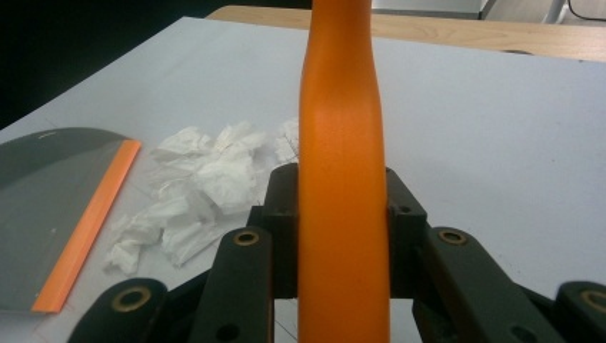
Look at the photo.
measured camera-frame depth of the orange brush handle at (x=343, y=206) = 7.9 cm
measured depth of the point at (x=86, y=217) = 27.4 cm
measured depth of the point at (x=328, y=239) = 7.7 cm
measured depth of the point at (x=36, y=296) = 23.1 cm
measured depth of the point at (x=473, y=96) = 26.9 cm
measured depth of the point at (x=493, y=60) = 29.3 cm
